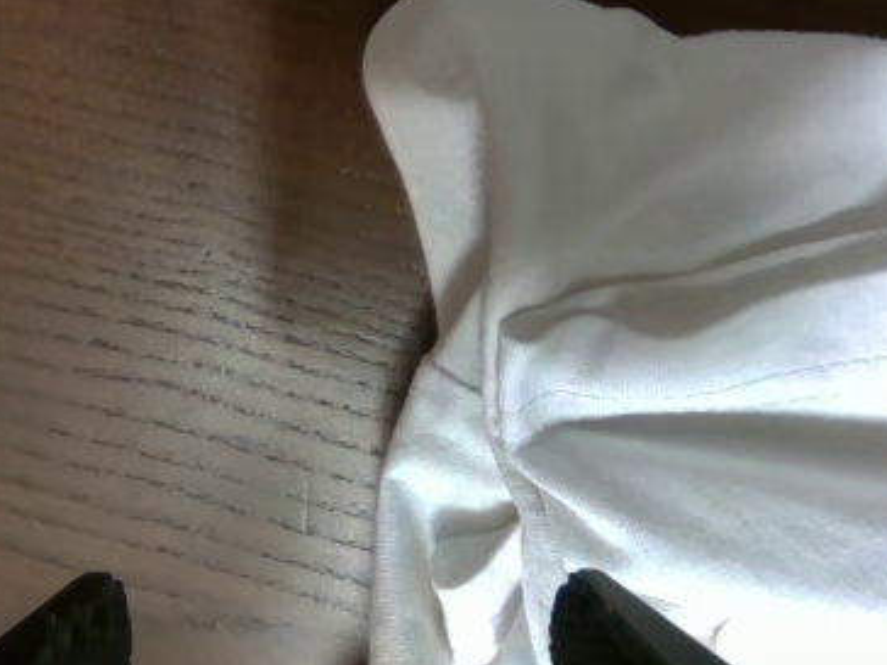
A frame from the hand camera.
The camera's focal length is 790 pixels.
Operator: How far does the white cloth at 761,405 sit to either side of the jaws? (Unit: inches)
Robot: 2.8in to the right
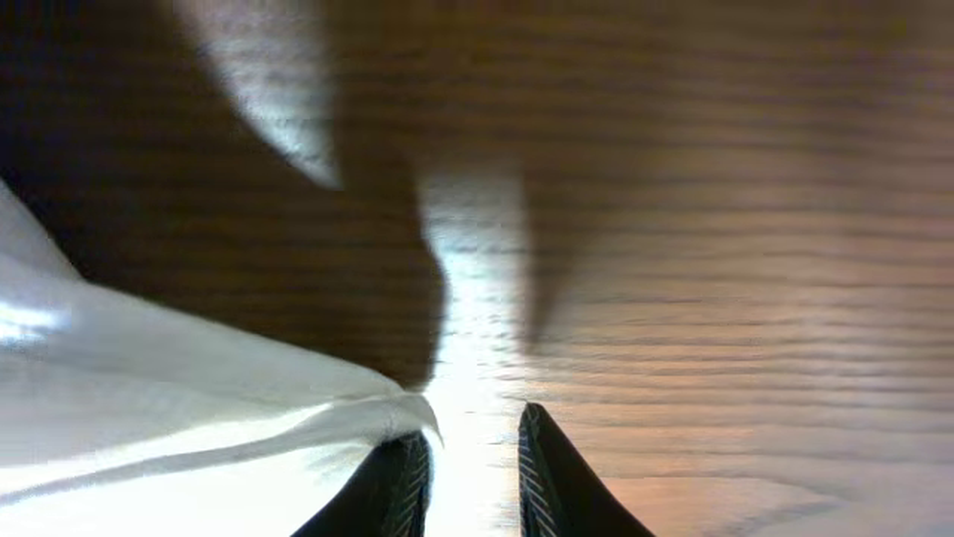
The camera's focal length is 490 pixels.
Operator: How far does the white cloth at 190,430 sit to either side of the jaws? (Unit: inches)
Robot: 2.4in to the left
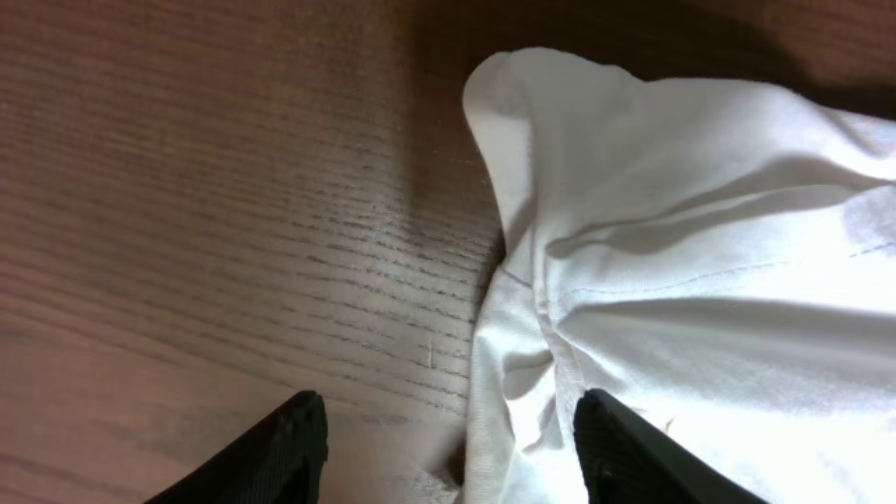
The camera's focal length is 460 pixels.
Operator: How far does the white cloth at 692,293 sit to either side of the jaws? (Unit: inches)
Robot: 2.9in to the right
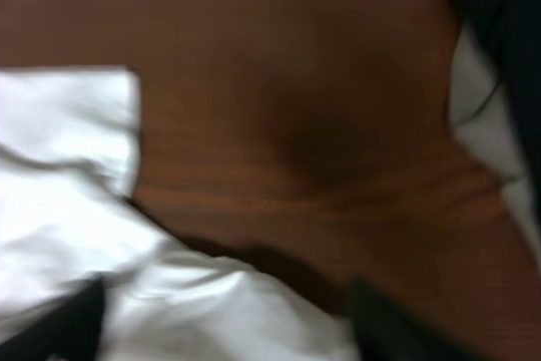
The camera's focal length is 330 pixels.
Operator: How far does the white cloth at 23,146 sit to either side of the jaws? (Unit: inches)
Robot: 6.9in to the left
